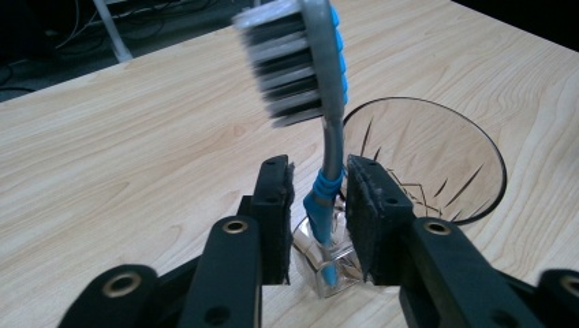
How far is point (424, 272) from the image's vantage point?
63 millimetres

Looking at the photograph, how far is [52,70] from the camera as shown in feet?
4.540

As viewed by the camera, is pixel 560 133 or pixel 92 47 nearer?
pixel 560 133

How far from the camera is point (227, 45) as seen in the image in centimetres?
37.5

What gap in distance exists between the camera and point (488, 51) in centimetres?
37.9

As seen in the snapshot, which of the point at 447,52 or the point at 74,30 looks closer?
the point at 447,52

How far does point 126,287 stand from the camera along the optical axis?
2.29 inches

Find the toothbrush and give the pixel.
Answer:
(321, 88)

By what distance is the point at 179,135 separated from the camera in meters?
0.279

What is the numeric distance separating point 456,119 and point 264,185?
12.4cm

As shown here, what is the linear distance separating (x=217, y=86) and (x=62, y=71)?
4.869 feet

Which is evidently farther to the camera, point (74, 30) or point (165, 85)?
point (74, 30)

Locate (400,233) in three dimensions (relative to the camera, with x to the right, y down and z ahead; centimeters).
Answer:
(2.8, 1.7, 7.5)

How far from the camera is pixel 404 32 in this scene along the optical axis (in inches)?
15.95

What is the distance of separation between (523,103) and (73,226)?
44.1 cm

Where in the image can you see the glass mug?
(437, 164)

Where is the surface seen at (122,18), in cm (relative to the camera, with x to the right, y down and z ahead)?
(-95.4, -83.1, 167.4)

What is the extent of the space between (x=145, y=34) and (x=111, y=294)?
186.0 centimetres

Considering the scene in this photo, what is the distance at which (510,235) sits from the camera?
8.71 inches
